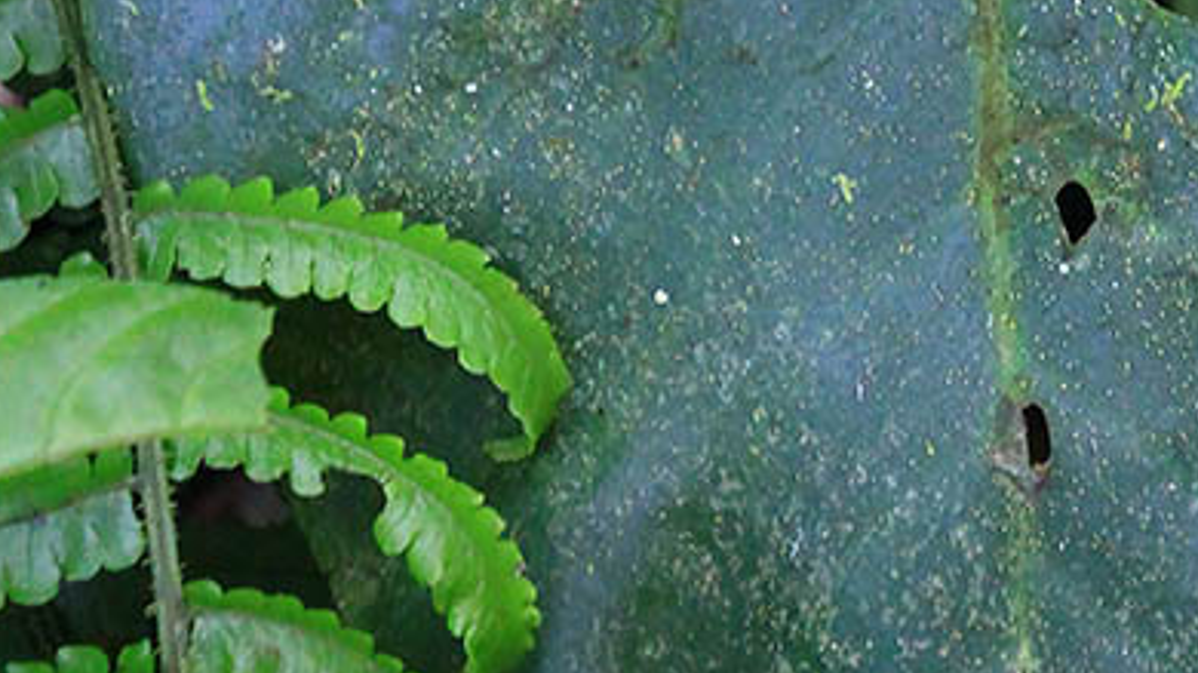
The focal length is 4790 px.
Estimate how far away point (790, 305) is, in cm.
48.5
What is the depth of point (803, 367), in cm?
48.3
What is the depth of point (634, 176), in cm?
49.1
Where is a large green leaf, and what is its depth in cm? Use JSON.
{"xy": [889, 81], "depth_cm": 49.0}
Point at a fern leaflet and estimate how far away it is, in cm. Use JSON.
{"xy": [360, 275], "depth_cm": 47.7}
